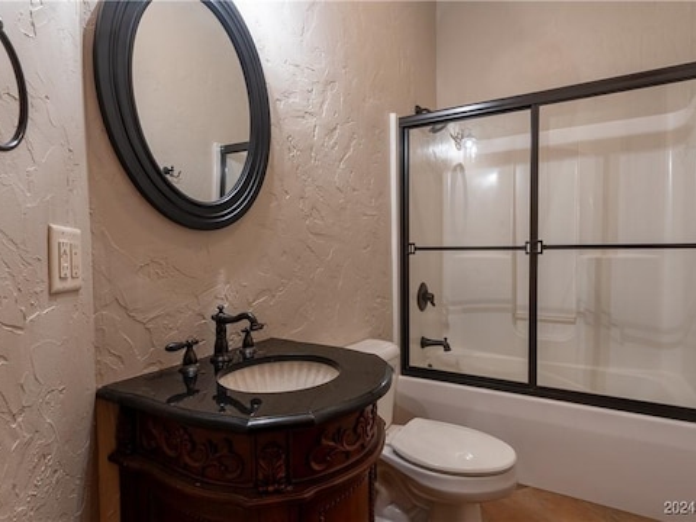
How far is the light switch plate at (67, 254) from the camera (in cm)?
80.8
